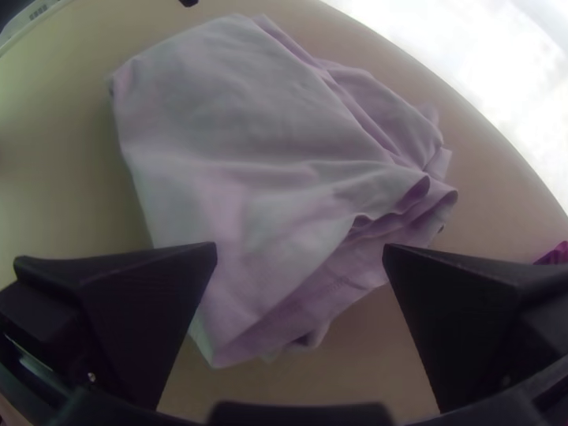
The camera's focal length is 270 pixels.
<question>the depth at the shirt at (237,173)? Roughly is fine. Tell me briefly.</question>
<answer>Around 0.14 metres.</answer>
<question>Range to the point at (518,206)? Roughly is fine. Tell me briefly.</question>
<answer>0.23 metres from the camera.</answer>
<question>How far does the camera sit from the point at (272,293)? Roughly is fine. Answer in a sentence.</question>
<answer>That's 0.11 metres.</answer>
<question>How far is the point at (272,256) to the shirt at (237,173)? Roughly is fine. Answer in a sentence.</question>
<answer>I get 0.05 metres.</answer>
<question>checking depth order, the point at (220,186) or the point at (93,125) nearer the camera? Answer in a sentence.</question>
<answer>The point at (220,186) is closer to the camera.</answer>
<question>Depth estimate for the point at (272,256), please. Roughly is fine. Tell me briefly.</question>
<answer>0.11 metres from the camera.</answer>
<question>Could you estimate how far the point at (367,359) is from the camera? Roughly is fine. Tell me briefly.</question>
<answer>Maybe 0.18 metres.</answer>
